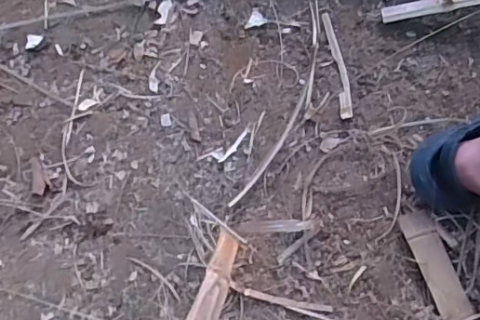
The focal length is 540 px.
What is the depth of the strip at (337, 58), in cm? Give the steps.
Edge pixels: (327, 12), (348, 119)
True span: about 16.6 cm
Span in pixels = sqrt((348 - 327)^2 + (119 - 12)^2) = 109 px
Distance = focal length * true span / span in pixels = 540 * 16.6 / 109 = 82.2 cm
